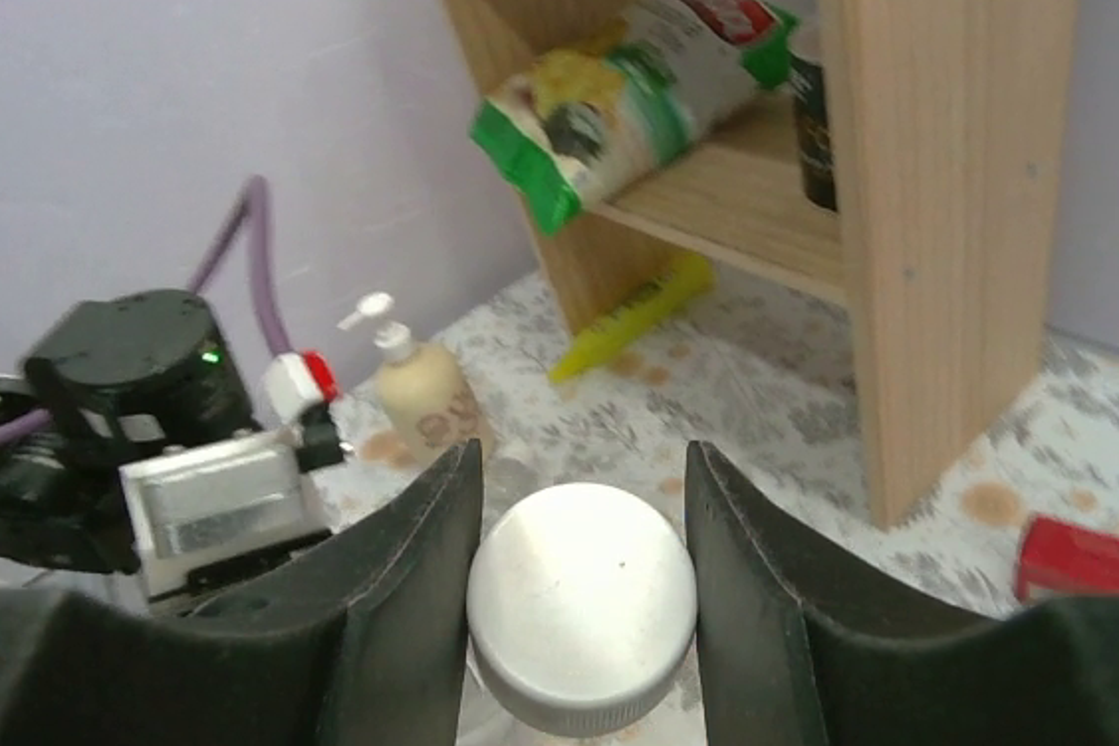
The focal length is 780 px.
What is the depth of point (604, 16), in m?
0.700
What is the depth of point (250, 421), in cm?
31.7
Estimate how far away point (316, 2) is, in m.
0.755
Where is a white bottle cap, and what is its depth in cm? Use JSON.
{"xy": [584, 606], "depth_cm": 12.3}
